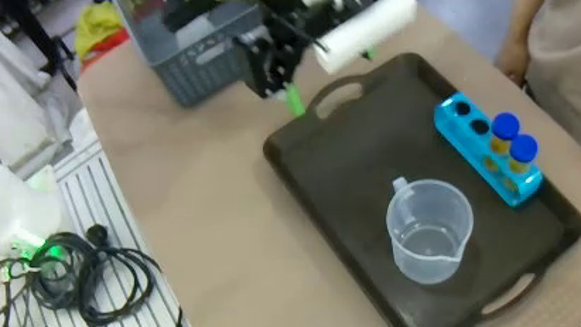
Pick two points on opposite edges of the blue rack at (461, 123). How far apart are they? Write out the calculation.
Actual size ≈ 17.5 cm
Edge pixels: (441, 103), (532, 194)
Size in pixels = √((532 − 441)² + (194 − 103)²) = 129 px
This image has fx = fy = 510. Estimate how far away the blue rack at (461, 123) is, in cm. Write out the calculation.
Depth = focal length × actual size ÷ size in pixels = 510 × 17.5 ÷ 129 = 69.2 cm
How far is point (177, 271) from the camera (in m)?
0.697
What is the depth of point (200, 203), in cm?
74.2
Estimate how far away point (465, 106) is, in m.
0.692
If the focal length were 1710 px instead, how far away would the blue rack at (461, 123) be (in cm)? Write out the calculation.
Depth = focal length × actual size ÷ size in pixels = 1710 × 17.5 ÷ 129 = 232.0 cm
